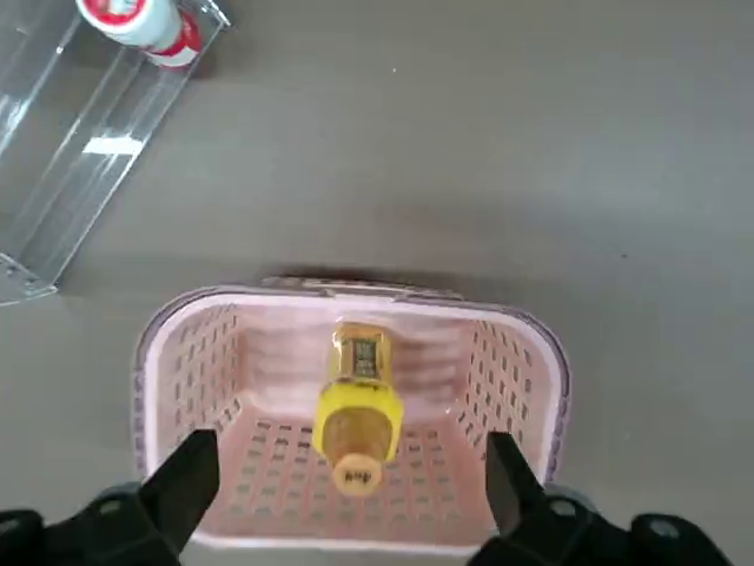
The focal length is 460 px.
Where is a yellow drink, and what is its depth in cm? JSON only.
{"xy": [358, 401], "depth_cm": 31.1}
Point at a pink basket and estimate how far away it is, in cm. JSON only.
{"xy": [523, 376], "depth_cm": 35.6}
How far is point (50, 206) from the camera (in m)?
0.437
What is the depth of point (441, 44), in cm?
42.8
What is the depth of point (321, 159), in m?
0.445
